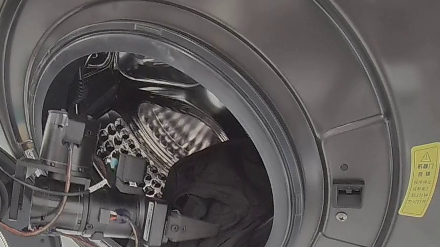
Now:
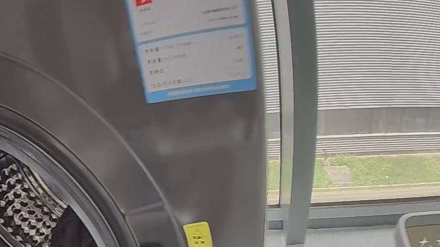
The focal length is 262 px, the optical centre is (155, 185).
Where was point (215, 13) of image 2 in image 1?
moved
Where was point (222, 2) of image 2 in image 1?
moved
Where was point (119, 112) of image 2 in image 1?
out of view
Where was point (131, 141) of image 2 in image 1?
[359, 19]
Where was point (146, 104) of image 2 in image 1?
out of view
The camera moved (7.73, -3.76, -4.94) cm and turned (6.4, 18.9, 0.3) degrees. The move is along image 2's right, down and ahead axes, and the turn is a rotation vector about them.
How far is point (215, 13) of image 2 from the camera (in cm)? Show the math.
Same point in image 1: it moved, so can't triangulate
Depth ≈ 12.2 cm
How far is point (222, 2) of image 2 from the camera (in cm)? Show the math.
Same point in image 1: it moved, so can't triangulate
Depth ≈ 11.9 cm
